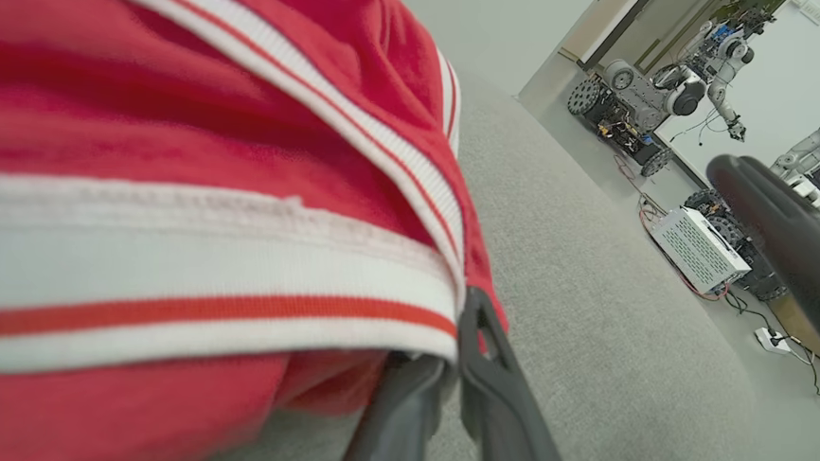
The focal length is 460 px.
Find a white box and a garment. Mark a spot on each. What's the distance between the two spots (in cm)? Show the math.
White box: pixel (707, 259), depth ~ 177.6 cm
Garment: pixel (148, 198), depth ~ 6.5 cm
Offset in the image plane ~ 111.6 cm
Depth offset = 177.6 - 6.5 = 171.1 cm
Straight-line distance = sqrt(offset in the image plane**2 + depth offset**2) = sqrt(111.6**2 + 171.1**2) = 204.3 cm
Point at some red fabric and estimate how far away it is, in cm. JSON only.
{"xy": [181, 119], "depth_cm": 7.4}
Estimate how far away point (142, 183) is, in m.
0.07
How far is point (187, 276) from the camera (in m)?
0.07
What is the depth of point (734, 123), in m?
2.60
